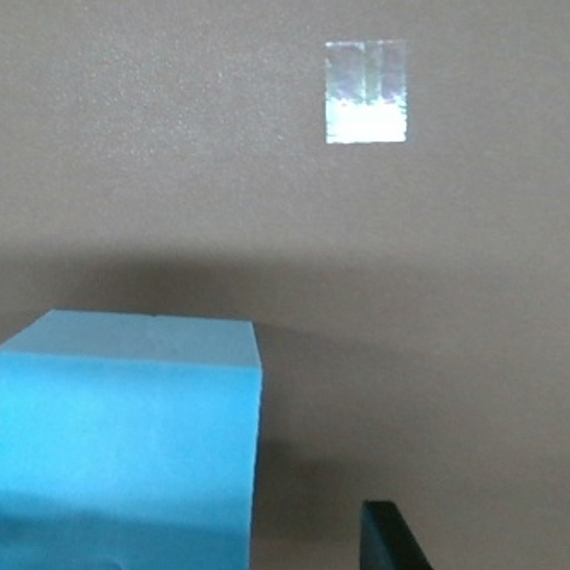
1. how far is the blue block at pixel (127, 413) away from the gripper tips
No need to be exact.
The blue block at pixel (127, 413) is 4 centimeters away.
